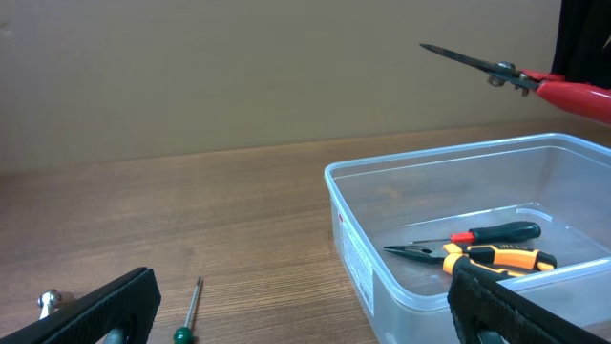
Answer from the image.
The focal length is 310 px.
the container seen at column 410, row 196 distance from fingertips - 30.1 centimeters.
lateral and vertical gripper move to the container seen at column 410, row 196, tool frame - Right: 12.5 centimeters, then down: 11.5 centimeters.
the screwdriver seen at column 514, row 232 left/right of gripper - Right.
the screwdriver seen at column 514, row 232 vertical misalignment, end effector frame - Down: 13.7 centimeters.
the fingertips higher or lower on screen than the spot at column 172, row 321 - Higher.
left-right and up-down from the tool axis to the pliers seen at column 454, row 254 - Right: 15.1 centimeters, then down: 14.0 centimeters.
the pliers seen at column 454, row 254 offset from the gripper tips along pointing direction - 17.4 centimeters.
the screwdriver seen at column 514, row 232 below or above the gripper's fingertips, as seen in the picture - Above.
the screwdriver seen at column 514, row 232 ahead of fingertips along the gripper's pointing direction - 20.6 centimeters.
